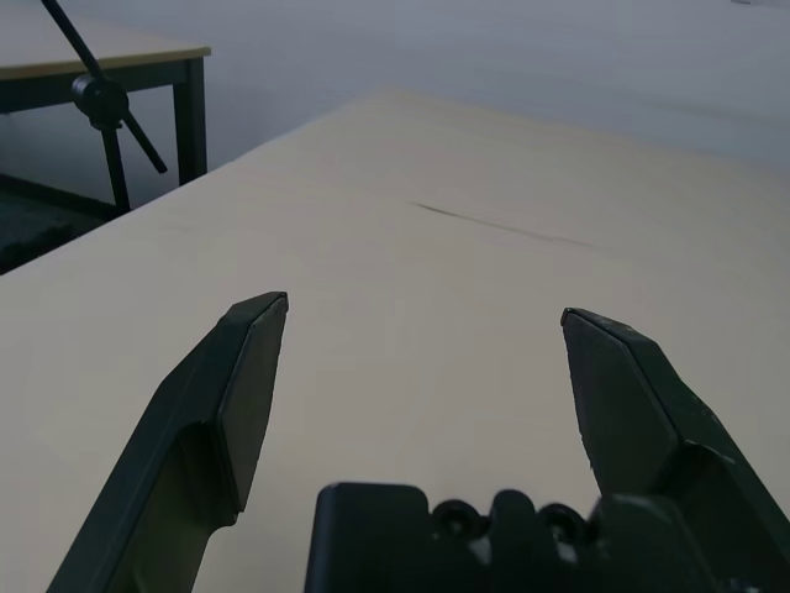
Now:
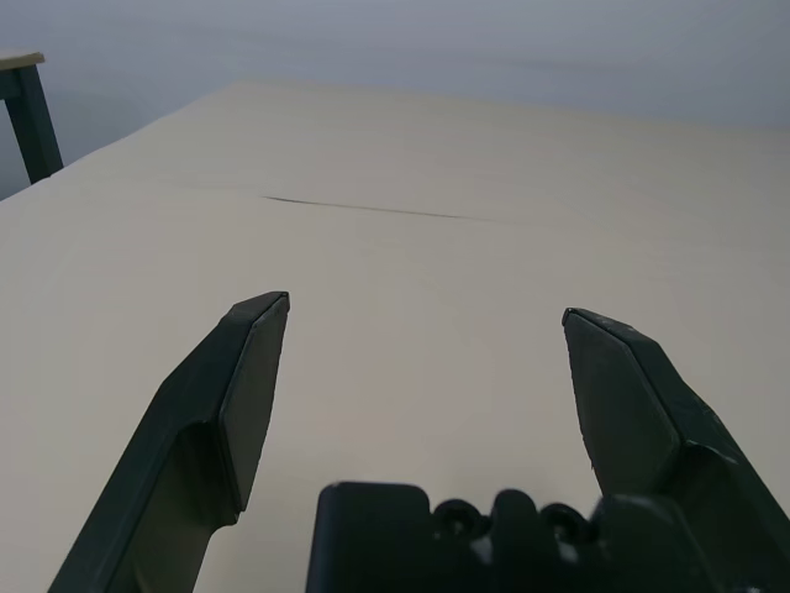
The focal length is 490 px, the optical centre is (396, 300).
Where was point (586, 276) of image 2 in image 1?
[707, 312]
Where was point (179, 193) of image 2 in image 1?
[340, 188]
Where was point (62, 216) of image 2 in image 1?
[251, 195]
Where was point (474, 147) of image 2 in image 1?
[598, 181]
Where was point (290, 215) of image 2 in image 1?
[436, 220]
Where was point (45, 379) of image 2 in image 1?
hidden
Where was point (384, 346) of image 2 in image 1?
[526, 339]
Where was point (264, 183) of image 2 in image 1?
[410, 189]
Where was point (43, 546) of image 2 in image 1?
[288, 429]
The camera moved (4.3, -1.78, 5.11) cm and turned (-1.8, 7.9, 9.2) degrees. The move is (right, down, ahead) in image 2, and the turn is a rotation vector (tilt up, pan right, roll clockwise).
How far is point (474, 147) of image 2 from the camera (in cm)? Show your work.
Same point in image 1: (598, 181)
Lens distortion: small
Corrected for the turn = (598, 181) rotated by (1.8, -7.9, -9.2) degrees = (503, 146)
Shift in x = 503 - 474 = 29 px
Pixels from centre = 503 - 396 = 107 px
Depth = (focal length * move right - pixels from centre * move ahead) / shift = (490 * 4.3 - 107 * 5.11) / 29 = (2107 - 546.77) / 29 = 1560.23 / 29 = 53.8 cm
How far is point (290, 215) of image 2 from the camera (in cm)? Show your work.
Same point in image 1: (436, 220)
Lens distortion: small
Corrected for the turn = (436, 220) rotated by (1.8, -7.9, -9.2) degrees = (354, 204)
Shift in x = 354 - 290 = 64 px
Pixels from centre = 354 - 396 = -42 px
Depth = (focal length * move right - pixels from centre * move ahead) / shift = (490 * 4.3 - (-42) * 5.11) / 64 = (2107 - (-214.62)) / 64 = 2321.62 / 64 = 36.3 cm
